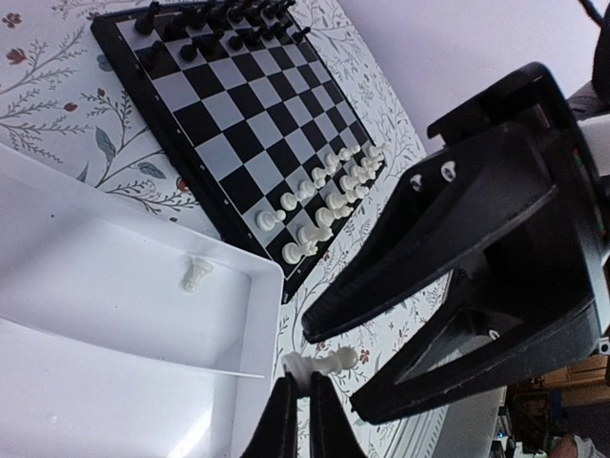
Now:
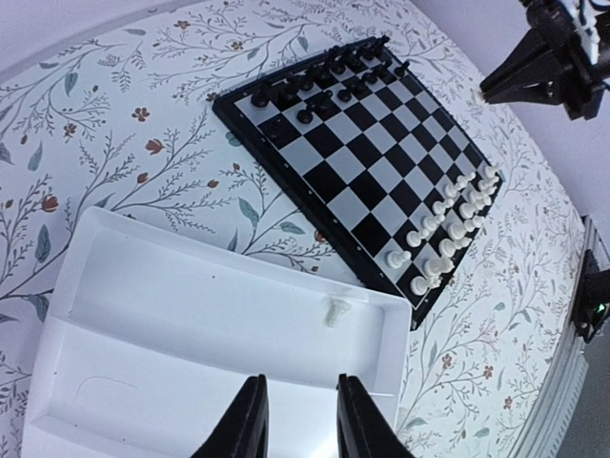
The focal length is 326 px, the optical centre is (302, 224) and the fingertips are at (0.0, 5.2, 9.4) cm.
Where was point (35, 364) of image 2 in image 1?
out of view
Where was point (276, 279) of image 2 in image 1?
[126, 226]
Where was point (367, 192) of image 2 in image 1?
[242, 143]
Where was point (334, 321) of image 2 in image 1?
[193, 284]
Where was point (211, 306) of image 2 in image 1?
[45, 252]
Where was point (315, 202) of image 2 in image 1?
[183, 143]
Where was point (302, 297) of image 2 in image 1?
[155, 252]
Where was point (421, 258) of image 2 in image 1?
[296, 223]
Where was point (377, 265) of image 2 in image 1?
[246, 224]
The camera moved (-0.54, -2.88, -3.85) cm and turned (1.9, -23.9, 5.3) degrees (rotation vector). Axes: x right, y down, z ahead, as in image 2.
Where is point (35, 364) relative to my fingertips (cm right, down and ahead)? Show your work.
In image 1: out of view, so can't triangulate
Estimated depth ≈ 14.6 cm
Right of the camera ≈ -17.0 cm
Down from the camera ≈ 8.9 cm
Offset = (right, down, depth) − fingertips = (-17.0, 8.9, 14.6) − (0.0, 5.2, 9.4) = (-17.0, 3.7, 5.2) cm
Between the fingers? no
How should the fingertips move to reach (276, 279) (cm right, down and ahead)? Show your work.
In image 1: (126, 226)
Lens distortion: large, but it has little effect on this depth
With the camera's turn undone = (126, 226) rotated by (-1.9, 23.9, -5.3) degrees = (278, 245)
Parallax in y = 245 − 279 = -34 px
Pixels from centre = 245 − 224 = 21 px
Depth = (focal length × move down − pixels from centre × move ahead) / parallax = (326 × (-2.88) − 21 × (-3.85)) / (-34) = (-938.88 − (-80.85)) / (-34) = -858.03 / (-34) = 25.2 cm
Right of the camera = (x − centre x) × depth / focal length = (276 − 302) × 25.2 / 326 = -2.0 cm
Down from the camera = (y − centre y) × depth / focal length = (279 − 224) × 25.2 / 326 = 4.3 cm
Offset = (right, down, depth) − fingertips = (-2.0, 4.3, 25.2) − (0.0, 5.2, 9.4) = (-2.0, -0.9, 15.8) cm
Between the fingers? no
